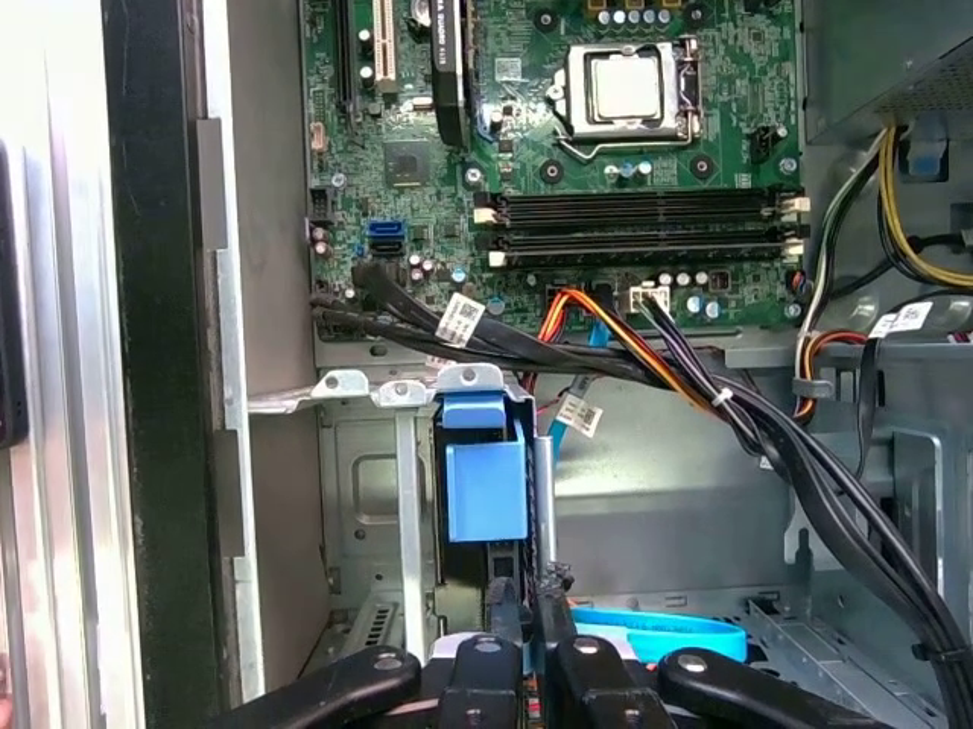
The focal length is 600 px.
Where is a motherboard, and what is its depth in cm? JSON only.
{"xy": [511, 151], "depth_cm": 29.6}
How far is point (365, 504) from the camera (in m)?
0.314
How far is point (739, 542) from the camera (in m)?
0.322
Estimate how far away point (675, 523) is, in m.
0.321
